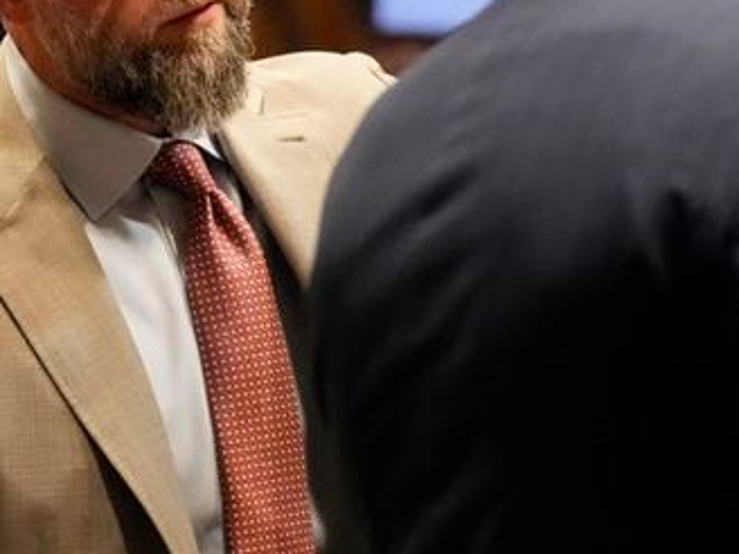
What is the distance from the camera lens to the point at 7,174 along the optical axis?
3.95 metres

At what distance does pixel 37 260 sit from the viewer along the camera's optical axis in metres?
3.87

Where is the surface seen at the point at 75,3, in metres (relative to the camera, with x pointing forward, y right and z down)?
(3.96, -0.21, -0.20)

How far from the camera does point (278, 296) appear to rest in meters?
4.02

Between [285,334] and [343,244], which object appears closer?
[343,244]

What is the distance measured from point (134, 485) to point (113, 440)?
4 cm

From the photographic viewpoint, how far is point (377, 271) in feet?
9.29

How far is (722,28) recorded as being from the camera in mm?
2656

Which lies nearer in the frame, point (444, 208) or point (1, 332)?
point (444, 208)

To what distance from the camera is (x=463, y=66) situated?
9.34ft

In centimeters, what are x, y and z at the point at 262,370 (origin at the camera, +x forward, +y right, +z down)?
(393, -8, 7)

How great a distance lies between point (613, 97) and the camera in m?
2.68

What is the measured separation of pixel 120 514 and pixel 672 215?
1227 millimetres

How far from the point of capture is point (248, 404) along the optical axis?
12.8 ft

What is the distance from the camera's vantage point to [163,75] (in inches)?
154

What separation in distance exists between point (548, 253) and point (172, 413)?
123 cm

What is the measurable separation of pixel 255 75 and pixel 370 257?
1.49 meters

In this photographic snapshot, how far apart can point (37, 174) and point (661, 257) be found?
1401 millimetres

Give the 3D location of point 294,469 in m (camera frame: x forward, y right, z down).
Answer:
(3.90, -0.05, 0.14)

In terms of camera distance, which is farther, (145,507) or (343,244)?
(145,507)
